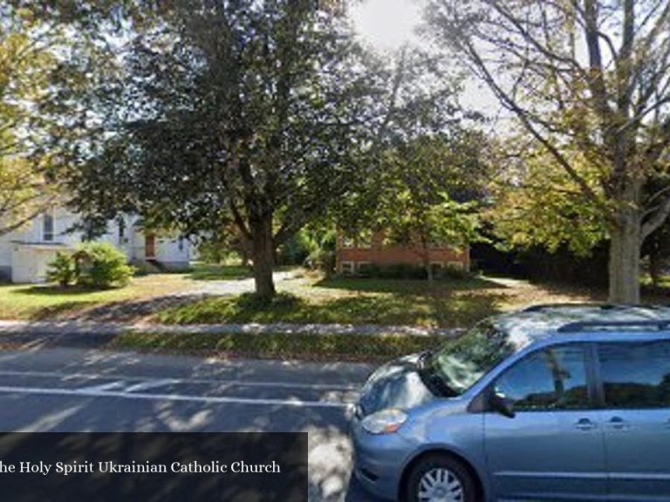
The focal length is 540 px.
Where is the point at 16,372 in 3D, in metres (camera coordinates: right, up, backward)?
(-5.45, -2.08, -9.20)

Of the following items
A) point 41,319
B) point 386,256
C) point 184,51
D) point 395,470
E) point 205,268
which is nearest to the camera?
point 395,470

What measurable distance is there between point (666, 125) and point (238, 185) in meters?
9.48

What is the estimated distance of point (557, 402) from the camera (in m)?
4.17

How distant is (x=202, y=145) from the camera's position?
1188 cm

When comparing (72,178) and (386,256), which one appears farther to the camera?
(386,256)

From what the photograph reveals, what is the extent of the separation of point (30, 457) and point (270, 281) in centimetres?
1153

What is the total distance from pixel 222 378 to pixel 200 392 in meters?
0.97

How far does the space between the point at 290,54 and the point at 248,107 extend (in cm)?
214

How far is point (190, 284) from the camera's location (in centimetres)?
2665

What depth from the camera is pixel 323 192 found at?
14.0m

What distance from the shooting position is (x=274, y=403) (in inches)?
290

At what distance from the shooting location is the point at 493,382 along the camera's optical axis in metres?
4.26

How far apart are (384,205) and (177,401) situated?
9.92m

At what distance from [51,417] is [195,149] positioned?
6.78 m

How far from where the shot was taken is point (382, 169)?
1418 centimetres

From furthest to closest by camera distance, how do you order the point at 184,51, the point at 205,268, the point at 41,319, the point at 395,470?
the point at 205,268
the point at 41,319
the point at 184,51
the point at 395,470

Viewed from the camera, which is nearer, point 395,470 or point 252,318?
point 395,470

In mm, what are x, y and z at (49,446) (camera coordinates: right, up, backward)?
(-2969, -2035, -5590)

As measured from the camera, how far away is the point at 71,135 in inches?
547

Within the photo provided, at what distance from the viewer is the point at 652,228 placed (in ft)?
39.5

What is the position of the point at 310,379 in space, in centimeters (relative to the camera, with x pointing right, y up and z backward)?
(-41, -213, -890)

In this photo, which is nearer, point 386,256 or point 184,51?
point 184,51
